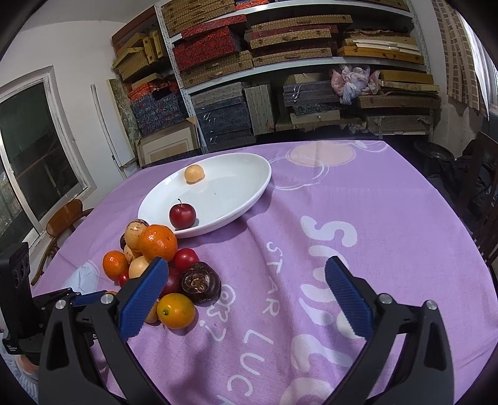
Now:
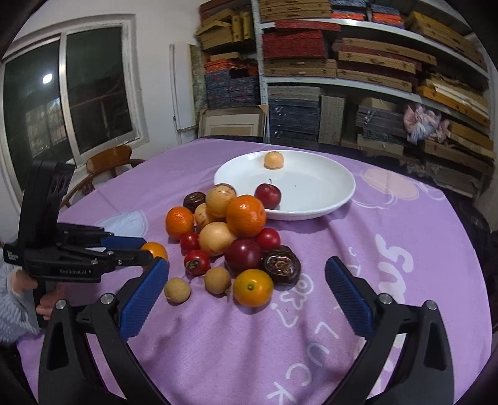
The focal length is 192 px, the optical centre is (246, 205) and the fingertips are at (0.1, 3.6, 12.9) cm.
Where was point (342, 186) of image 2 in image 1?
[259, 177]
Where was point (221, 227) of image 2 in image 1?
[142, 261]
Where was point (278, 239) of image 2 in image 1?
[194, 256]
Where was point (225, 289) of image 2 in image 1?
[157, 317]
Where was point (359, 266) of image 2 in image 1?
[279, 262]
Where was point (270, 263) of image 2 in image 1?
[186, 284]
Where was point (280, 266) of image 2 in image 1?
[196, 284]
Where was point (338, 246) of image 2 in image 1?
[257, 245]
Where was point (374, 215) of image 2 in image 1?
[301, 196]
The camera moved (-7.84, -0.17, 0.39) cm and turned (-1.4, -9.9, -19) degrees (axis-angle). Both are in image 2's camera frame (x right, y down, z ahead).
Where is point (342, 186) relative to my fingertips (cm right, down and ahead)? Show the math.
Same point in image 1: (259, 177)
Lens distortion: too large to triangulate
Estimated depth ≈ 31.4 cm
Right of the camera ≈ 17.5 cm
Down from the camera ≈ -3.4 cm
Offset = (right, down, depth) - fingertips = (17.5, -3.4, 31.4) - (0.1, 3.6, 12.9) = (17.4, -7.0, 18.5) cm
Would closing now pinch that exact spot? no
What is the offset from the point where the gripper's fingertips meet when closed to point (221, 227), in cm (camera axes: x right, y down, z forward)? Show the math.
Same point in image 1: (142, 261)
Lens distortion: too large to triangulate
Estimated depth ≈ 22.0 cm
Right of the camera = (x - centre x) × depth / focal length = (221 - 246) × 22.0 / 192 = -2.9 cm
Down from the camera = (y - centre y) × depth / focal length = (227 - 205) × 22.0 / 192 = 2.5 cm
Offset = (right, down, depth) - fingertips = (-2.9, 2.5, 22.0) - (0.1, 3.6, 12.9) = (-3.0, -1.1, 9.1) cm
Would closing now pinch that exact spot? no
